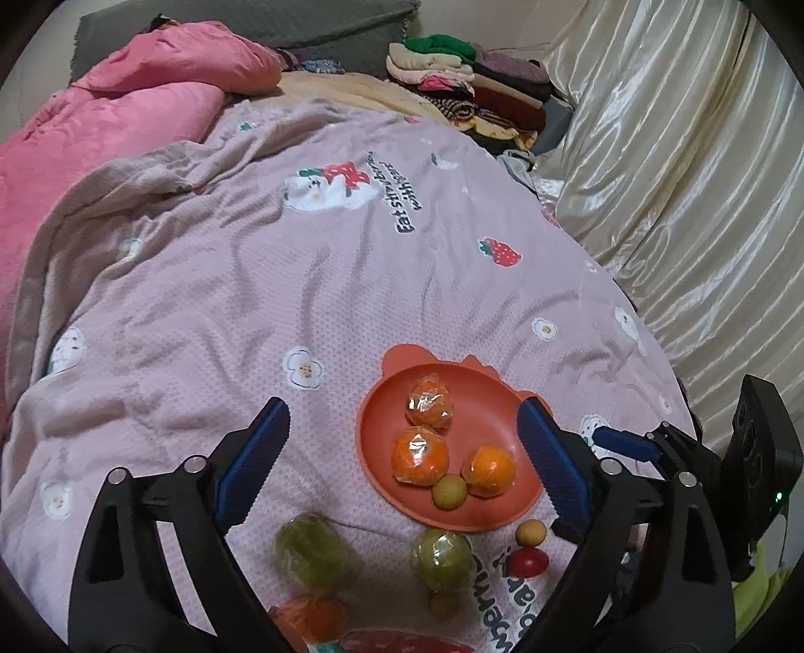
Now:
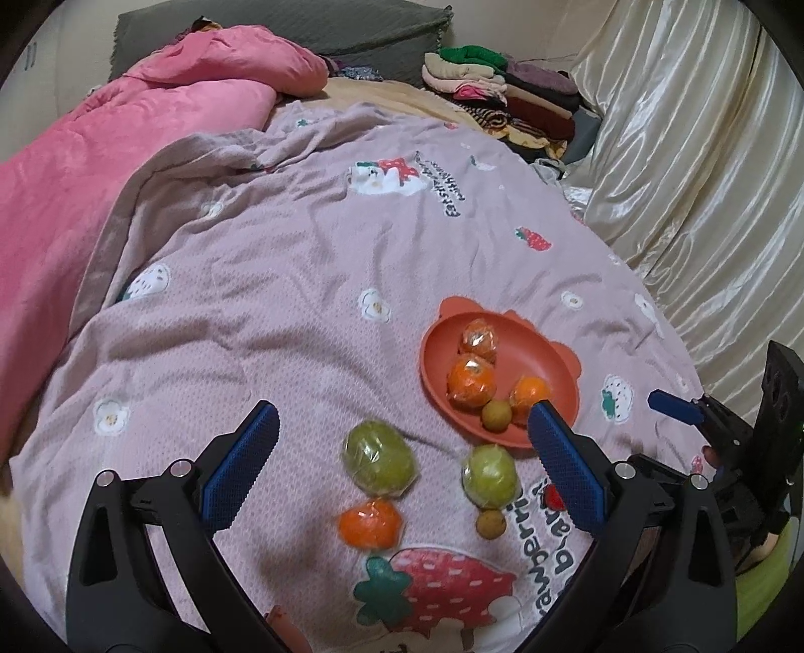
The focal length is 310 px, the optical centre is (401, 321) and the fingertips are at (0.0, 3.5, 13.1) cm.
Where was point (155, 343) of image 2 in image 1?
[80, 422]
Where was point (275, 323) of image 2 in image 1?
[188, 403]
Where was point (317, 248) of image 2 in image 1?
[236, 297]
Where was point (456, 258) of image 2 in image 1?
[406, 289]
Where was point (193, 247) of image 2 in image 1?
[109, 301]
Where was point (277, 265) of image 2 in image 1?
[193, 321]
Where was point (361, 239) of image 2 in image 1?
[291, 276]
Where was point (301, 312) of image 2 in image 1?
[213, 391]
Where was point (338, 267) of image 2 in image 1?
[262, 318]
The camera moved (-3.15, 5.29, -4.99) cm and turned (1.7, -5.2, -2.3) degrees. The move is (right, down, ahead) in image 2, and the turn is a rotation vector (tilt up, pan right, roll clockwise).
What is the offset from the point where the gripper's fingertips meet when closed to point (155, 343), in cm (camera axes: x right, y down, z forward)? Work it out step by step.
Same point in image 1: (80, 422)
Lens distortion: too large to triangulate
Estimated depth ≈ 19.3 cm
Right of the camera ≈ -20.1 cm
Down from the camera ≈ 1.8 cm
From the fingertips = (right, down, depth) - fingertips = (-20.1, 1.8, 19.3) - (0.0, 3.5, 13.1) = (-20.1, -1.7, 6.2) cm
Between the fingers? no
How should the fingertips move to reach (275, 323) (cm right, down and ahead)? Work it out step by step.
Same point in image 1: (188, 403)
Lens distortion: too large to triangulate
Estimated depth ≈ 22.8 cm
Right of the camera ≈ -9.9 cm
Down from the camera ≈ 0.1 cm
From the fingertips = (right, down, depth) - fingertips = (-9.9, 0.1, 22.8) - (0.0, 3.5, 13.1) = (-9.9, -3.4, 9.7) cm
Between the fingers? no
